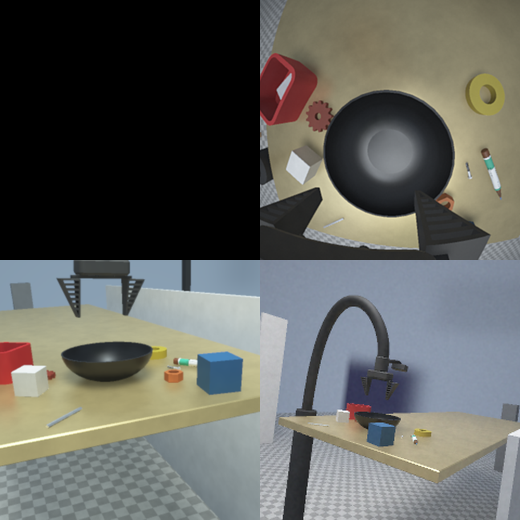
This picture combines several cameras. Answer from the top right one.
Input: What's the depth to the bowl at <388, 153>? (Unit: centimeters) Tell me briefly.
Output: It's 24.8 cm away.
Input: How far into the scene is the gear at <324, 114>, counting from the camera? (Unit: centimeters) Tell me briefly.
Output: Somewhere near 24.8 cm.
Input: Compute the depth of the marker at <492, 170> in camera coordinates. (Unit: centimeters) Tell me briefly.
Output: The marker at <492, 170> sits about 21.9 cm away.
